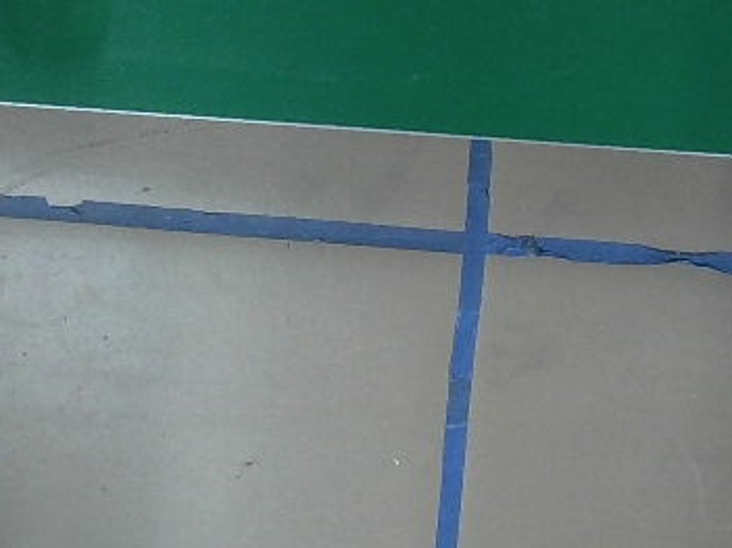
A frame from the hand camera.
Is the spot at (691, 86) nearer the camera than the spot at (405, 421), or is it the reverse?
=> spot at (691, 86)
Depth reading at the spot at (566, 455) in mm?
=> 443
The spot at (655, 203): less than 1000 mm from camera? Return a boolean.
=> True
distance from camera to the spot at (207, 496) in mm?
=> 454
Please report the distance between the lens and the spot at (234, 155). (Unit: mm)
=> 428
Distance of the spot at (691, 86) relative to the spot at (161, 471) in mm?
=> 285
How much distance separates the camera from the spot at (161, 471) in mm?
=> 453
